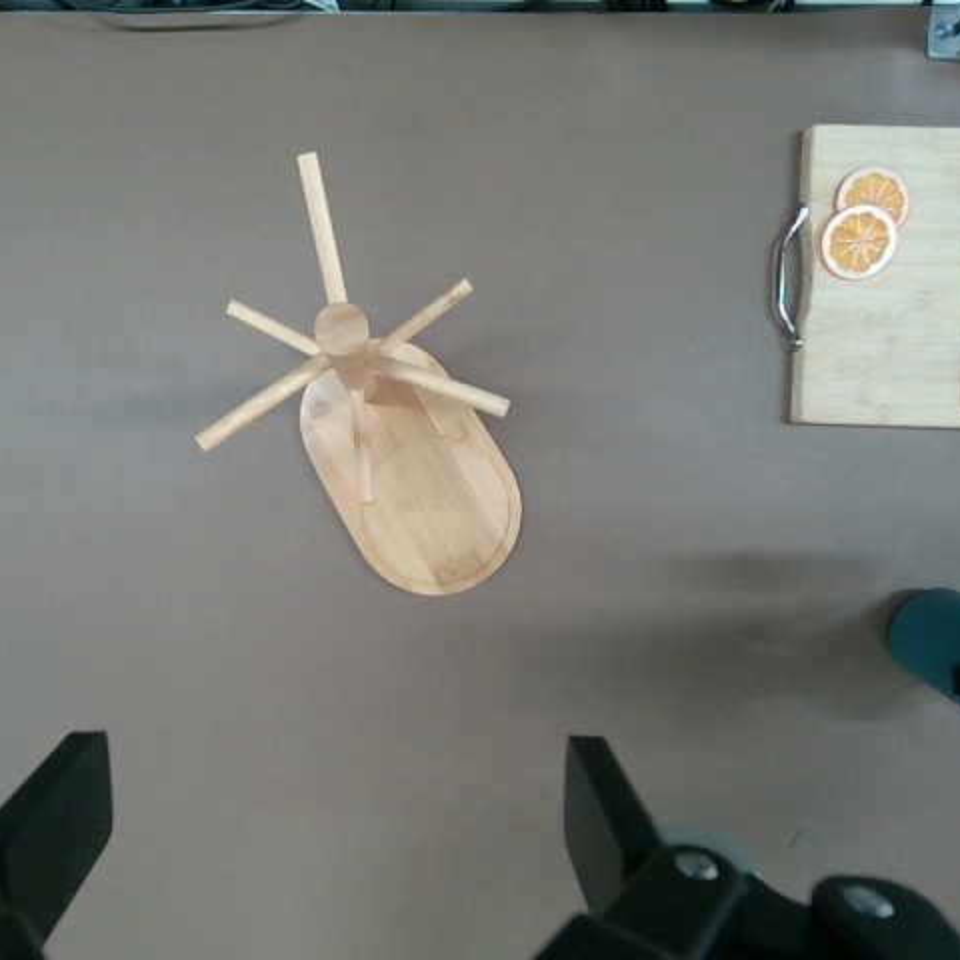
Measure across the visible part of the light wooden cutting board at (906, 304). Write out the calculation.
Real span ≈ 23.6 cm
Endpoints: (904, 424), (909, 128)
Apparent span = sqrt((909 - 904)^2 + (424 - 128)^2) = 296 px
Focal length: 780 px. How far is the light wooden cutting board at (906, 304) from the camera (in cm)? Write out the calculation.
Distance = focal length * real span / apparent span = 780 * 23.6 / 296 = 62.2 cm
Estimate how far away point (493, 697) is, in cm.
64.6
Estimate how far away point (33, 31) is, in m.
0.621
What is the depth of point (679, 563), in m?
0.642
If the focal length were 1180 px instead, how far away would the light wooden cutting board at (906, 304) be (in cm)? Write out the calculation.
Distance = focal length * real span / apparent span = 1180 * 23.6 / 296 = 94.1 cm
